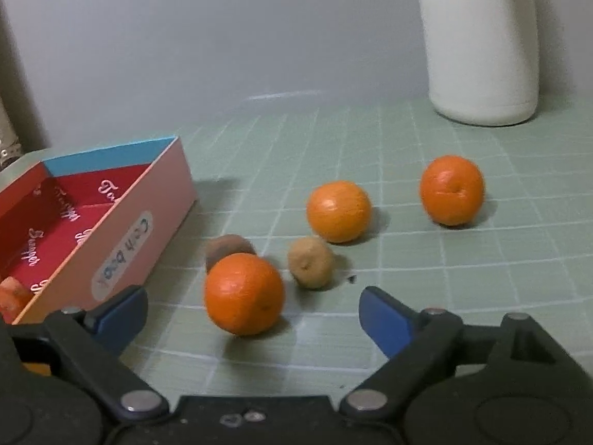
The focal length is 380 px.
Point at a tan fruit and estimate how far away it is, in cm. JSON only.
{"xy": [310, 262], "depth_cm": 19.4}
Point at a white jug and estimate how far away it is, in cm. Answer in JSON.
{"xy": [477, 4], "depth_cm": 26.5}
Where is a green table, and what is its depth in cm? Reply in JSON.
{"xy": [495, 262], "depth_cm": 18.1}
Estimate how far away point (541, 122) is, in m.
0.31
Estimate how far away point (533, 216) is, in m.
0.20
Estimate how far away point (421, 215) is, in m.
0.24
